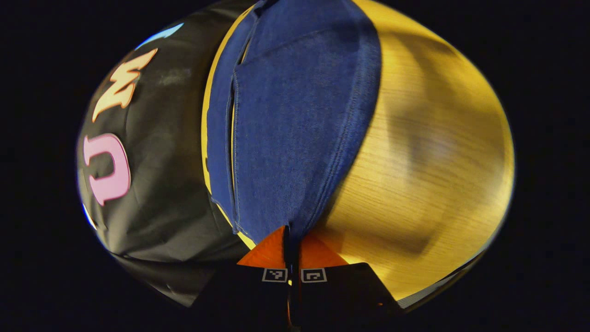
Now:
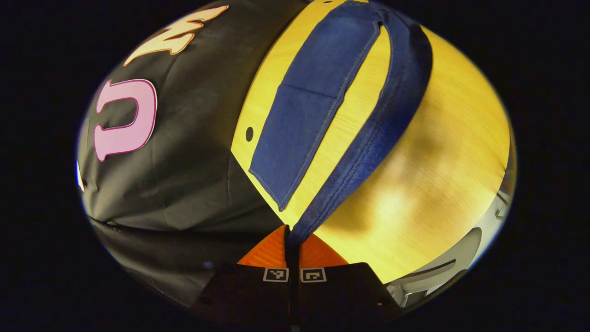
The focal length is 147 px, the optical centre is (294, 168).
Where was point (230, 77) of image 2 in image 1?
[176, 120]
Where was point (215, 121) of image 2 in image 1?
[177, 160]
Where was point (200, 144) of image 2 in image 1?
[173, 182]
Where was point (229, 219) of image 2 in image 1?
[225, 248]
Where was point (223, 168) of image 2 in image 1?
[205, 203]
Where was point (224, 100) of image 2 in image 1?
[179, 141]
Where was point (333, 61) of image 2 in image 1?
[218, 77]
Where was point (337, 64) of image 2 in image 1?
[219, 79]
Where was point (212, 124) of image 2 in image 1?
[177, 163]
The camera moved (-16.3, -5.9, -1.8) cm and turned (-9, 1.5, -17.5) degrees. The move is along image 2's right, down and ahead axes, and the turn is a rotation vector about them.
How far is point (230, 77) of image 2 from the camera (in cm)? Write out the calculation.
Match in image 1: (176, 120)
Lens distortion: too large to triangulate
Depth by eye ≈ 37.4 cm
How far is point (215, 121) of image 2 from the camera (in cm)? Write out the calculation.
Match in image 1: (177, 160)
Lens distortion: too large to triangulate
Depth by eye ≈ 45.8 cm
